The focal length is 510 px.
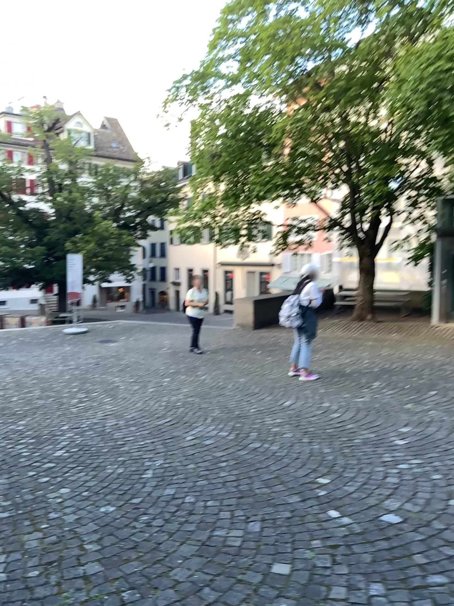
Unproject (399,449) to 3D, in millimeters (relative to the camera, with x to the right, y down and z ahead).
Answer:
(1263, 1115, 3684)

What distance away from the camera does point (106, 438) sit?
14.2 feet

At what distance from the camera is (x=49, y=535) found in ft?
8.81

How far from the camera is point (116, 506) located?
2980mm

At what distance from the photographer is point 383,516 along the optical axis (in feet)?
8.86

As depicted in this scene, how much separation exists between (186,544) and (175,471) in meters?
1.01

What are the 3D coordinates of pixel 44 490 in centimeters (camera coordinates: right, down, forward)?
(-118, 126, 329)

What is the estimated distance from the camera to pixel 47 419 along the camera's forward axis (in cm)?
497

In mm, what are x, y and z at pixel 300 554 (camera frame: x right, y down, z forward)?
(350, 1211, 2383)

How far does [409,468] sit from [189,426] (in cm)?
200

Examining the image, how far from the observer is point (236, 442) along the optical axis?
4.08 meters

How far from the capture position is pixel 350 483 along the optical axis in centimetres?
315

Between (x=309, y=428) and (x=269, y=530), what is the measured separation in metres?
1.80

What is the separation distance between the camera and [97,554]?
8.12 ft

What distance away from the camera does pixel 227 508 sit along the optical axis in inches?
114
